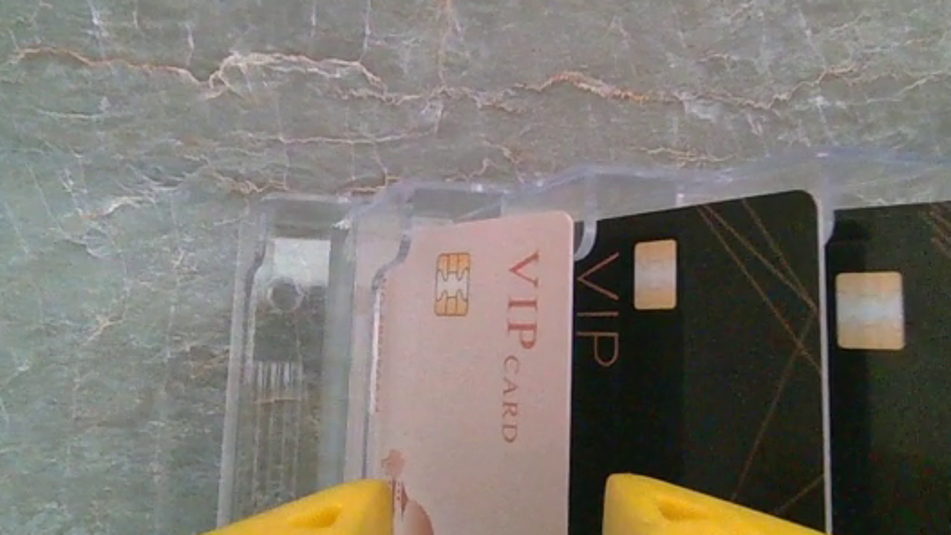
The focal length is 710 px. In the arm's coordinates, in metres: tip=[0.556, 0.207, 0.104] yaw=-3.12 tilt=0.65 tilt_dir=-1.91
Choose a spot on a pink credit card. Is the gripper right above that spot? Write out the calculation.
Pink credit card: at (478, 356)
Going straight down, the gripper lands at: (496, 507)
Error right in the picture ~ -0.002 m
Error up in the picture ~ 0.019 m
Picture right, in the arm's axes = (cos(yaw), sin(yaw)) = (cos(-3.12), sin(-3.12)) = (-1.000, -0.022)
Picture up, in the arm's axes = (-sin(yaw), cos(yaw)) = (0.022, -1.000)
Move = error right * picture right + error up * picture up = -0.002 * (-1.000, -0.022) + 0.019 * (0.022, -1.000) = (0.002, -0.019) m
Goal = tip + move = (0.556, 0.207) + (0.002, -0.019) = (0.558, 0.188) m
Length of the move = sqrt(0.002**2 + (-0.019)**2) = 0.019 m
Lined up (within 0.02 m)? 0.019 < 0.02, so yes
